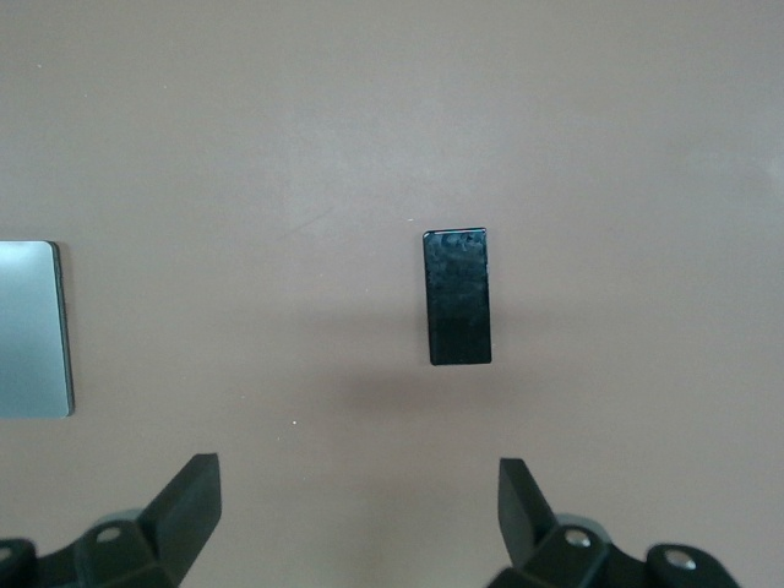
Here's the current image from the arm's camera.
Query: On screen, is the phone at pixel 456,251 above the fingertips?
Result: yes
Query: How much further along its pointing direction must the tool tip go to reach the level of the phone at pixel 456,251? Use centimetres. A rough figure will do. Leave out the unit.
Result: 38
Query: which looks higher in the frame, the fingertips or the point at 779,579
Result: the fingertips
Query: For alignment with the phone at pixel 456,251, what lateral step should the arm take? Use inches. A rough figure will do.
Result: 3 right
